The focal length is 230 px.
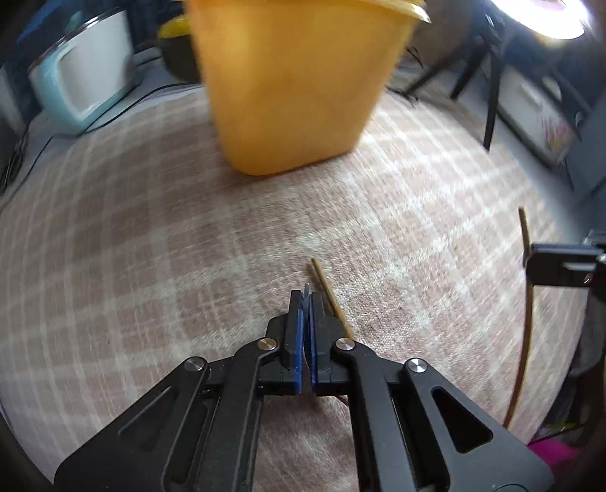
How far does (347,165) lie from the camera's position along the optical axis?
0.184 metres

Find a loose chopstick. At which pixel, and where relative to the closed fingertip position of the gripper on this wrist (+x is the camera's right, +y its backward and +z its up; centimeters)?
(329, 293), offset (1.5, -0.4, 0.3)

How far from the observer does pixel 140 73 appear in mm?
242

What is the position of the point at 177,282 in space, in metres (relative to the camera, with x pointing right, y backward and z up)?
(-0.078, -0.127, -0.027)

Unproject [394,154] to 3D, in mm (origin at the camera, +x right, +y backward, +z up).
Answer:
(86, -200, 81)

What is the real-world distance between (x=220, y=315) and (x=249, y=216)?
67 mm

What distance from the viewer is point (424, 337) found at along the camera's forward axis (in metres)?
0.129

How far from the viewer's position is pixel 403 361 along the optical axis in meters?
0.121

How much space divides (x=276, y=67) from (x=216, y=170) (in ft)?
0.331

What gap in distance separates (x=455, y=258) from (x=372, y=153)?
116mm

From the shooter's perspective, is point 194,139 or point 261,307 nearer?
point 261,307

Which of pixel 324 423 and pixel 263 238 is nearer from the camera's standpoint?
pixel 324 423

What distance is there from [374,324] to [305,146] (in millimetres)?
126

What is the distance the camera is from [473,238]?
0.170 metres

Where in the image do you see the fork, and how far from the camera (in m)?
[306, 289], 0.125 m

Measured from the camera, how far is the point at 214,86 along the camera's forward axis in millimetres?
98

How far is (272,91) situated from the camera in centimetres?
10.1

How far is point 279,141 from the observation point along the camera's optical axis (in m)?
0.139

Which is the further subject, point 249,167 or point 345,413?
point 249,167

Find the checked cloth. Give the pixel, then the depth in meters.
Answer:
(151, 246), 0.134 meters
